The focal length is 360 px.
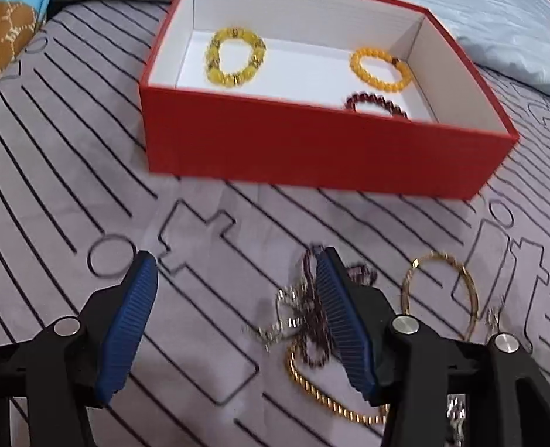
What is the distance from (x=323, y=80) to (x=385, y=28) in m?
0.096

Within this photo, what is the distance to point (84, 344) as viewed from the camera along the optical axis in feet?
0.238

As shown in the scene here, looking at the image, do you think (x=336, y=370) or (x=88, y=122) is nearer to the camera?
(x=336, y=370)

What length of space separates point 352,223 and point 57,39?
0.302 meters

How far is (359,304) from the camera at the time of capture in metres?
0.093

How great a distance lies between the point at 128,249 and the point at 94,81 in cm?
14.9

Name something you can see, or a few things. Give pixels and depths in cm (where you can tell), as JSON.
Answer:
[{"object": "twisted gold chain", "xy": [325, 399]}, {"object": "yellow bead bracelet", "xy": [234, 57]}, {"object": "dark red bead bracelet", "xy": [375, 106]}, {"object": "red box", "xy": [310, 156], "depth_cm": 19.4}, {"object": "orange bead bracelet", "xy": [381, 68]}, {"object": "gold bangle", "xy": [439, 297]}]

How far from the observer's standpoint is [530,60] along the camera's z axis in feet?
1.192

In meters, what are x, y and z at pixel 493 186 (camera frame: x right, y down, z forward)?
(0.179, -0.022, 0.255)

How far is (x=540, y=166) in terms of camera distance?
0.284 metres

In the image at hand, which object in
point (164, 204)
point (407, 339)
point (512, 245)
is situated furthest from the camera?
point (512, 245)

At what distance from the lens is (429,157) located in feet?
0.646

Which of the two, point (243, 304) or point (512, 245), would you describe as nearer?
point (243, 304)

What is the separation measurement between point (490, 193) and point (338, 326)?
221mm

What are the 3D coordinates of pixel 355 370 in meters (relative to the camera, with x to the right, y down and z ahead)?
(0.020, 0.036, 0.081)

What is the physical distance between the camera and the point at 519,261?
220 mm

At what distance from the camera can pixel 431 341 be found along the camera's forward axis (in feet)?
0.250

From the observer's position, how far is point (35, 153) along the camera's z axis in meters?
0.191
